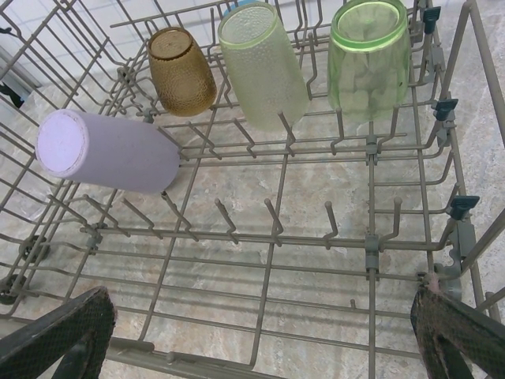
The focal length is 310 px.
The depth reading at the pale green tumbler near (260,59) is 0.277 m.
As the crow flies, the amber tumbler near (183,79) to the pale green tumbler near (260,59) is 0.104 m.
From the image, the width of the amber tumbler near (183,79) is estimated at 0.063 m.
